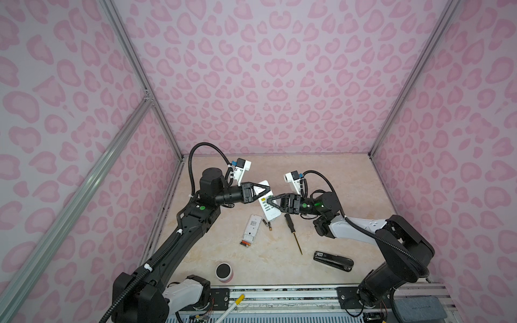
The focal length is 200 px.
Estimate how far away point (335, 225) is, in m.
0.631
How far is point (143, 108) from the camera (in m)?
0.867
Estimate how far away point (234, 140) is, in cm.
117.9
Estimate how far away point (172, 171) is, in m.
1.188
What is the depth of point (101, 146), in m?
0.698
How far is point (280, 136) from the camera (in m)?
1.165
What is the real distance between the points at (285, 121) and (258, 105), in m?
0.175
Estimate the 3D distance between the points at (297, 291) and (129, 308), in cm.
57.2
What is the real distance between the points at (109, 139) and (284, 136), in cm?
80.9
